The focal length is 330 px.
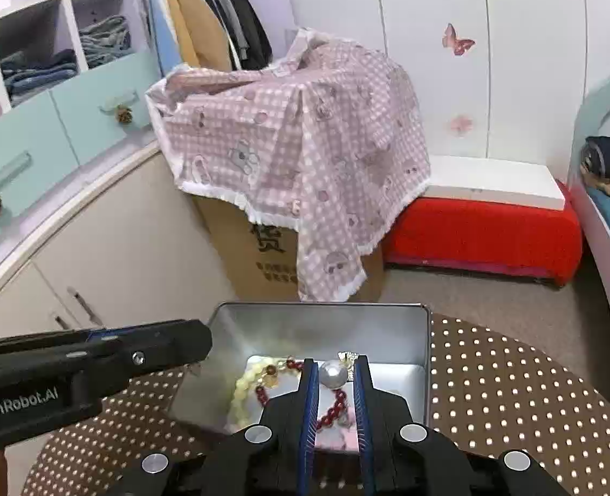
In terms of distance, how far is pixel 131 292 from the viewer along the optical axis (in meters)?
0.786

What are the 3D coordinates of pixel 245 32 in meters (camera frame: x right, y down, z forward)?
(-0.237, -0.821, 1.057)

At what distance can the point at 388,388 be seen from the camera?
217 mm

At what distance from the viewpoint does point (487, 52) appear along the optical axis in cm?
96.5

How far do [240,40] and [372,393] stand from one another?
4.211ft

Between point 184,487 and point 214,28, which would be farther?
point 214,28

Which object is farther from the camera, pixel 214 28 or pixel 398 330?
pixel 214 28

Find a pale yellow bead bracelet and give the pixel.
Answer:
(245, 391)

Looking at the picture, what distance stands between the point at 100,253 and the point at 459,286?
1210 mm

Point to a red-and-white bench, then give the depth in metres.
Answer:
(485,224), 1.027 metres

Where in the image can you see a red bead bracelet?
(331, 415)

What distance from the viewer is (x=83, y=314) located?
2.120 feet

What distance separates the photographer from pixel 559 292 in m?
1.033

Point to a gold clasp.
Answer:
[349,363]

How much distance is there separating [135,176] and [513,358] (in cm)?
86.5

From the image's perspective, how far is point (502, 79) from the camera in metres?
1.001

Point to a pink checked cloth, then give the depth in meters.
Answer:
(307, 148), 0.654 meters

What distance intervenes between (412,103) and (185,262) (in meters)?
0.936

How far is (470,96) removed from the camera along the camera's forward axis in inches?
43.42

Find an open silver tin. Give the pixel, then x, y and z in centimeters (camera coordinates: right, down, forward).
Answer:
[396, 334], at (5.9, 5.6, 20.6)

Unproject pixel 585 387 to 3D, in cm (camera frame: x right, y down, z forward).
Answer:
(20.5, 9.5, 16.4)

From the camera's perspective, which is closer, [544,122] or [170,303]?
[170,303]

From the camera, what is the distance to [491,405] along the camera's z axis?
0.182 metres
